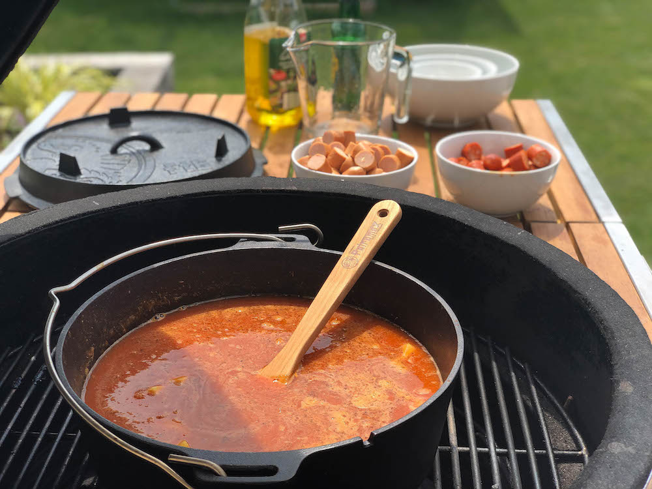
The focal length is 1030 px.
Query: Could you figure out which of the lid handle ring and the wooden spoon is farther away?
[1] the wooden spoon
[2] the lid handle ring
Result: 2
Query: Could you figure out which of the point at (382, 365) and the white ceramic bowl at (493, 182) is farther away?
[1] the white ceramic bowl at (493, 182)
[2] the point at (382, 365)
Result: 1
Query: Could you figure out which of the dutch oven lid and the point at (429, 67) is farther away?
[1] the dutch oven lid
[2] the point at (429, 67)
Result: 2
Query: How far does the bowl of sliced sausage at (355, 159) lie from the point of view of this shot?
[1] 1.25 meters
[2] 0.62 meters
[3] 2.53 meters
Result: 1
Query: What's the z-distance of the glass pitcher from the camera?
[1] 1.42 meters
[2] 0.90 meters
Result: 1
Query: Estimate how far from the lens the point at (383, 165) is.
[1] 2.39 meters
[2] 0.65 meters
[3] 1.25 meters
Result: 3
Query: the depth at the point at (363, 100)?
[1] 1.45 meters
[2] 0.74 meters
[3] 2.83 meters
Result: 1
